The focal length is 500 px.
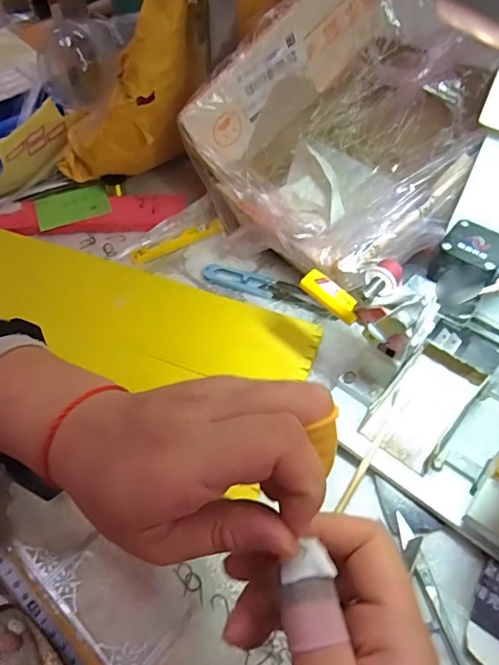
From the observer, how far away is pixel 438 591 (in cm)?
31.6

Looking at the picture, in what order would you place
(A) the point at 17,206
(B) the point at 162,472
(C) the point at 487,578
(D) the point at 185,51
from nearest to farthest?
(B) the point at 162,472, (C) the point at 487,578, (D) the point at 185,51, (A) the point at 17,206

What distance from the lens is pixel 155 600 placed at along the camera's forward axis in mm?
313

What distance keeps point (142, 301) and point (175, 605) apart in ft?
0.805

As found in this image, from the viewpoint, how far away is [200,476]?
16.6cm

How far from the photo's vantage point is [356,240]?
0.377m

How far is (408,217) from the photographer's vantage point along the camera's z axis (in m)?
0.381

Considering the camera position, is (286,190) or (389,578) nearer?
(389,578)

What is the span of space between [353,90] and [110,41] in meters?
0.275

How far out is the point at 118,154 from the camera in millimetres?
497

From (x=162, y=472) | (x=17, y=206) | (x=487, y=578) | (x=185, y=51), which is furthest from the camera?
(x=17, y=206)

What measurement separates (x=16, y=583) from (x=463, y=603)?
0.914ft

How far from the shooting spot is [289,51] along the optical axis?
0.427 metres

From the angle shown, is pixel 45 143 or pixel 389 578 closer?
pixel 389 578

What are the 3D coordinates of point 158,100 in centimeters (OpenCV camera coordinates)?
(-8.6, -21.8, 45.9)

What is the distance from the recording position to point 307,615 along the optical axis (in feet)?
0.560

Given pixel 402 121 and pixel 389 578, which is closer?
pixel 389 578

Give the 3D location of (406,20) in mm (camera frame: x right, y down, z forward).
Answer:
(138, -277, 441)

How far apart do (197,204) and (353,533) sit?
385mm

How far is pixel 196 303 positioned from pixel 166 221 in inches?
4.63

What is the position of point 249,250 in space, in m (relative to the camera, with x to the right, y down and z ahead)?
(-0.001, -0.076, 0.457)

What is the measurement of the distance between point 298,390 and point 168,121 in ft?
1.264
